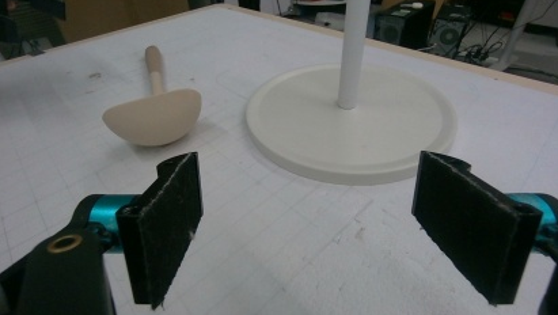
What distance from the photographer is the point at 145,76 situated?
416 millimetres

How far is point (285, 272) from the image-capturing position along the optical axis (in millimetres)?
179

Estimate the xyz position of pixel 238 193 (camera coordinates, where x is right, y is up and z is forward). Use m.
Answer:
(-0.032, -0.028, 0.232)

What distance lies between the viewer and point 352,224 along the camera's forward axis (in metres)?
0.202

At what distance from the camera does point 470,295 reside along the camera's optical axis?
0.530 feet

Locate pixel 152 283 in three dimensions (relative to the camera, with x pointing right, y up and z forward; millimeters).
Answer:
(-29, -28, 66)

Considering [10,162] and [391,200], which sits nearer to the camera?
[391,200]

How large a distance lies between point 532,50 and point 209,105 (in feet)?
7.499

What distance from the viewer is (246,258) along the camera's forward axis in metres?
0.187

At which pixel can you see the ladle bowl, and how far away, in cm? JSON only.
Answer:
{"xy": [154, 118], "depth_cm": 24.5}

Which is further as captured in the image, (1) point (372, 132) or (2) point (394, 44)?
(2) point (394, 44)

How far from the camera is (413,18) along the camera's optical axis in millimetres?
1504

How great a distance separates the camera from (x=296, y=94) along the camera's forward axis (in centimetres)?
32.1

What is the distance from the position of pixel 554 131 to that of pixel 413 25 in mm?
1495

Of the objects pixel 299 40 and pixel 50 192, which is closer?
pixel 50 192

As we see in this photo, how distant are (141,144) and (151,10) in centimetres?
184.9

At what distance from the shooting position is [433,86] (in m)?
0.322

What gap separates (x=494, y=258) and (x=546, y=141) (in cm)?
27.1
